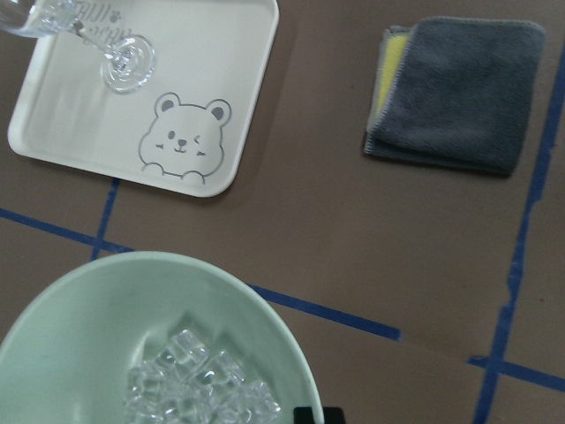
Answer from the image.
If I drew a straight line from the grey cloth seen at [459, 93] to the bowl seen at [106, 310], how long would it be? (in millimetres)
305
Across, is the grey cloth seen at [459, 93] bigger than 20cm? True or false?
False.
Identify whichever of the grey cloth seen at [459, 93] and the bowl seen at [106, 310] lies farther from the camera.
grey cloth
